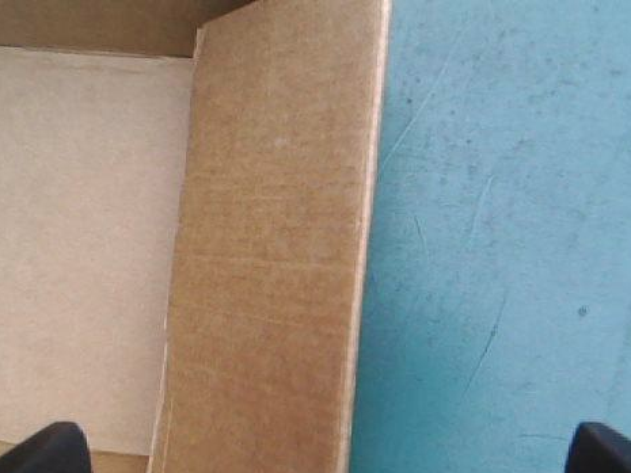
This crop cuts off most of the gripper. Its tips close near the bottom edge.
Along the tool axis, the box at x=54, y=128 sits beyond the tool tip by 21 centimetres.
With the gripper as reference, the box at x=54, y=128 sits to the left.
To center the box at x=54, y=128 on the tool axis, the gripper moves 12 centimetres left and 4 centimetres up.
